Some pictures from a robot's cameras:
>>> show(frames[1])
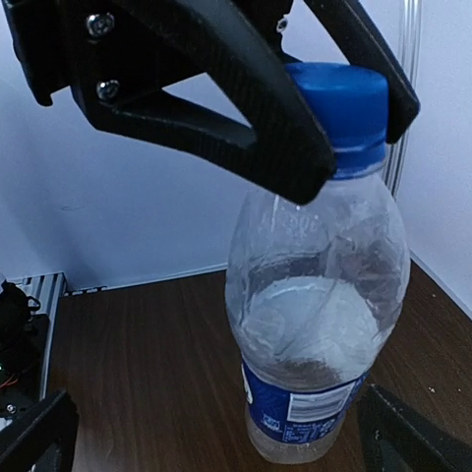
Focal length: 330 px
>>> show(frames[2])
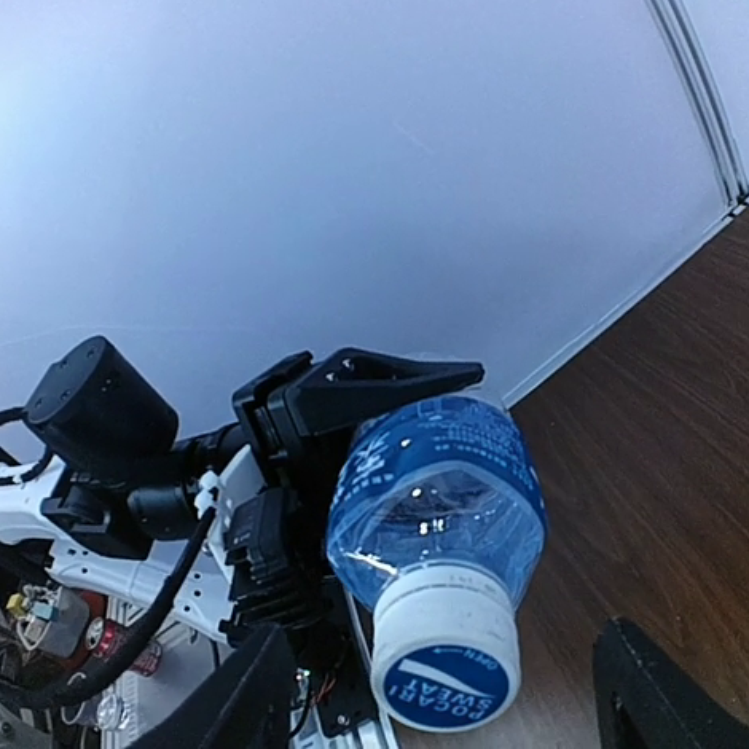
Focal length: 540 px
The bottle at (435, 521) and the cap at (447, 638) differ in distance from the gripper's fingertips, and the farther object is the bottle.
